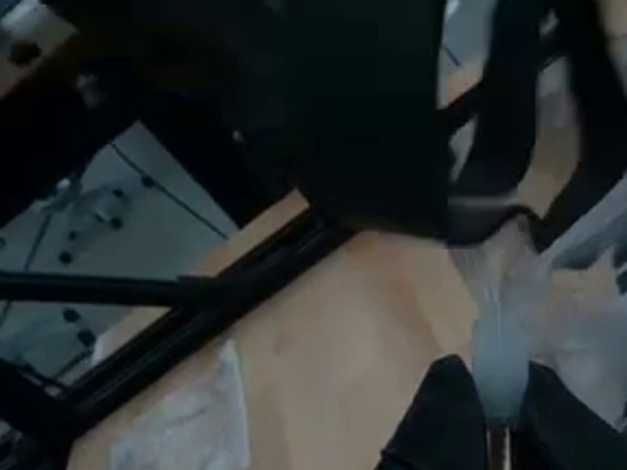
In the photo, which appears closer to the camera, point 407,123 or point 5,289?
point 407,123

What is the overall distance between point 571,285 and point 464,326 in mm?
358

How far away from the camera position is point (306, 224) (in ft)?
2.30

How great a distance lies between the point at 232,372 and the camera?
0.63 meters

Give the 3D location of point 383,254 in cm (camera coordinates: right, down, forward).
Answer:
(6.1, 1.7, 60.7)

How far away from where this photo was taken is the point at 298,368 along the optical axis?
566 millimetres

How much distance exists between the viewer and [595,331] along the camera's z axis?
0.12 metres

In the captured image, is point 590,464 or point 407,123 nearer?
point 590,464

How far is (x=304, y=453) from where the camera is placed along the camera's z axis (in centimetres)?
48.2

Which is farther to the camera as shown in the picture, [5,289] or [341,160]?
[5,289]

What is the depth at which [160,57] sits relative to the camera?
0.506ft

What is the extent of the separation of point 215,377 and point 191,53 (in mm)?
521

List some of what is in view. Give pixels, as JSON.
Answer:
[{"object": "black band", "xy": [545, 36]}]

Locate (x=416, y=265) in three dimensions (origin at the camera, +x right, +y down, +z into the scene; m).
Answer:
(0.083, 0.025, 0.563)

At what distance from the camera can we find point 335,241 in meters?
0.67

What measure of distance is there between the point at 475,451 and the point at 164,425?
0.60m

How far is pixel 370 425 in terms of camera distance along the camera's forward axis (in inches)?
18.09
